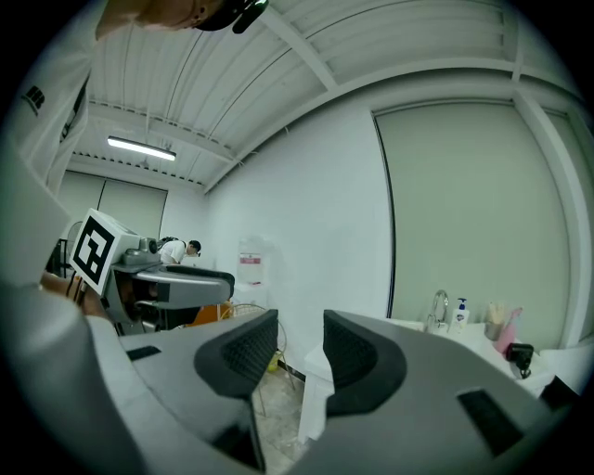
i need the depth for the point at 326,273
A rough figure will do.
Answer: 1.00 meters
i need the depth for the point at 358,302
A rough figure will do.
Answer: 0.82 meters
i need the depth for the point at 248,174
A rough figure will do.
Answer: 2.01 meters
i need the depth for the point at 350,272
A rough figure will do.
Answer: 0.89 meters
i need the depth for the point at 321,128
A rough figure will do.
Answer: 1.20 meters
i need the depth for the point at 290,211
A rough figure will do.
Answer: 1.32 meters
